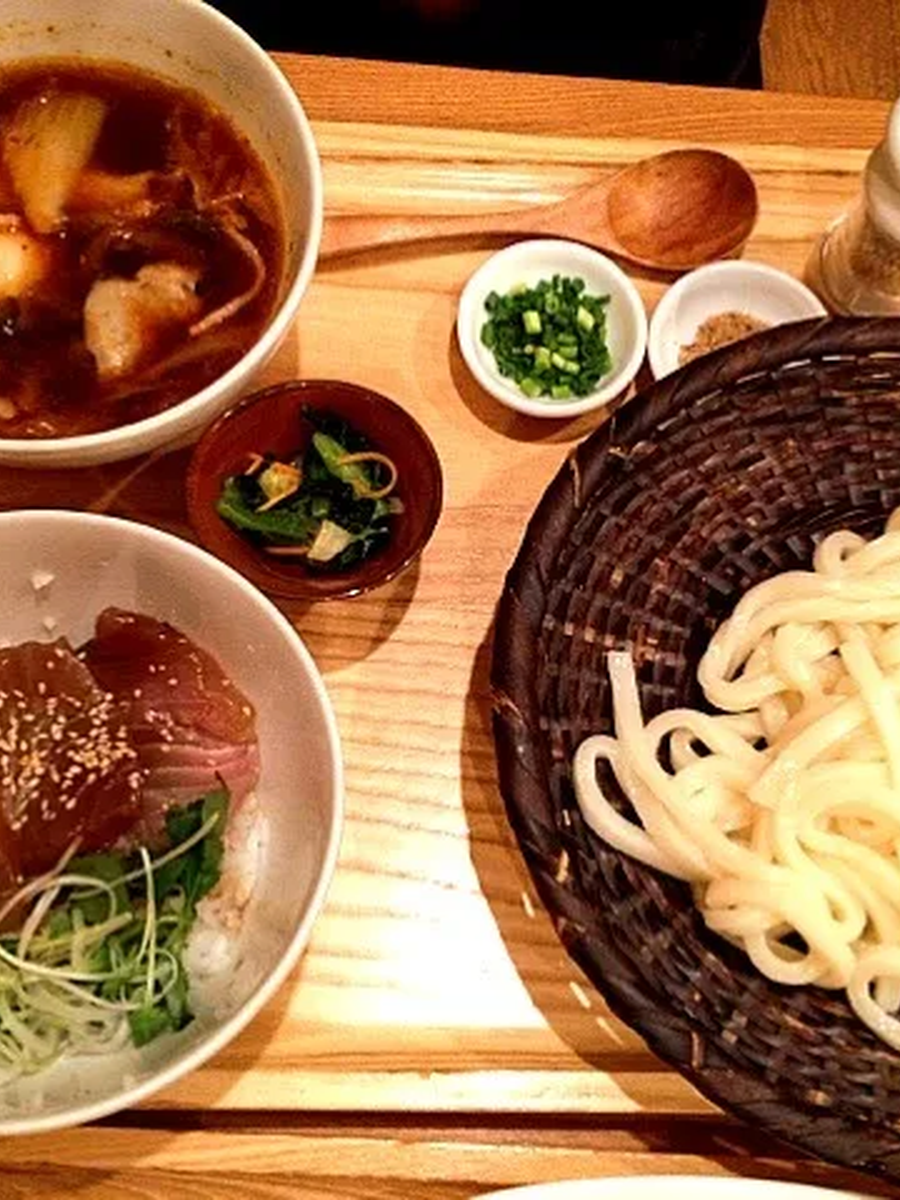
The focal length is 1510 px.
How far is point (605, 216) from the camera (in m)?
0.547
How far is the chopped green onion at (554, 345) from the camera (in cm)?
52.6
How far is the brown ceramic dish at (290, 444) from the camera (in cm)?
47.6
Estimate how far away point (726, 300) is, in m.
0.544
